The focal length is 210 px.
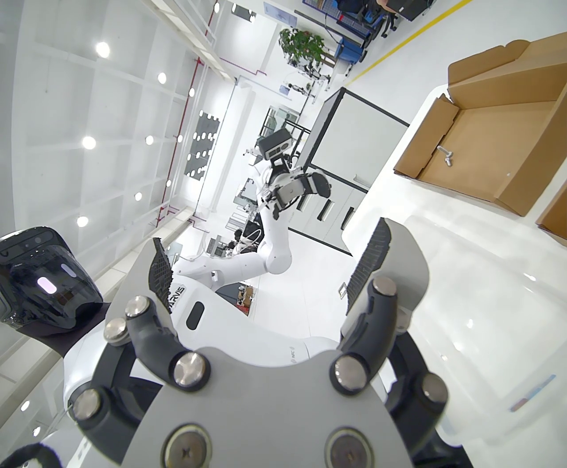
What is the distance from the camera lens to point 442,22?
192.6 cm

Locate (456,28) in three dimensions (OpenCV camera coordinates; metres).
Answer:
(1.665, -1.836, 1.675)

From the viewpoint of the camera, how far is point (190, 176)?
19.632 feet

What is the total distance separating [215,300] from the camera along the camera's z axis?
47.9 cm

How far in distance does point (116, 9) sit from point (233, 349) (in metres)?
4.52

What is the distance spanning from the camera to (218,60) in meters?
4.77

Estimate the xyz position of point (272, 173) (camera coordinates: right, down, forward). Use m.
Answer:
(-0.007, -0.134, 0.507)

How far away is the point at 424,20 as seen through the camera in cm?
231.8

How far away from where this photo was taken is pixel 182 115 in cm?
521.4

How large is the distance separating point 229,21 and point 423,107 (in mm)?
6273

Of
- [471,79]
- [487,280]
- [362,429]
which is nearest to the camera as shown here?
[362,429]

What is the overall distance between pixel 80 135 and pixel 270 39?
15.009 ft

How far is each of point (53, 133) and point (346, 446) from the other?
13.538 ft

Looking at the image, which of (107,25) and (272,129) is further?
(272,129)

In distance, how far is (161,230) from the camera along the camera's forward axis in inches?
239.68

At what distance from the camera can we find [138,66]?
343.8 centimetres

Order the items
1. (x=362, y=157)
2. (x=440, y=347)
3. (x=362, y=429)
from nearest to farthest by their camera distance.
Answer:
(x=362, y=429) < (x=440, y=347) < (x=362, y=157)

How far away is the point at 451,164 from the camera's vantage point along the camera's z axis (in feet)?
1.55

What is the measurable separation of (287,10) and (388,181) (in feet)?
18.48

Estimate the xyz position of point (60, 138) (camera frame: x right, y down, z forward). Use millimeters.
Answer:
(-2919, -1268, 2751)

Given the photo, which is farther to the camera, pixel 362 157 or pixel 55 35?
pixel 55 35

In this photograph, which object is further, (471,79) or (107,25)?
(107,25)

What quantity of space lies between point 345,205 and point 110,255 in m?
5.30
